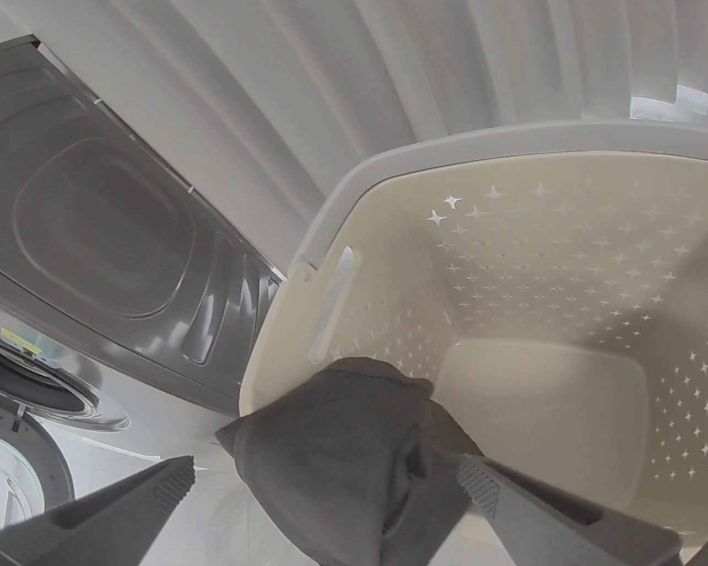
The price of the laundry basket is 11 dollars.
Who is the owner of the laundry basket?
The photo cannot tell.
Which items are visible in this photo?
The photo shows a laundry basket, a piece of dark fabric, gripper jaws, a pale curtain and what appears to be a laundry machine with an open round door.
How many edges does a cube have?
A cube has twelve edges.
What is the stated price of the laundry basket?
11 dollars
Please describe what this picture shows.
A dark piece of fabric hangs over the edge of a beige laundry basket, with two gripper jaws in the foreground and a front-loading laundry machine to the left.
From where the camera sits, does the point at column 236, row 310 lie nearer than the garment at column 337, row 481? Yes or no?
no
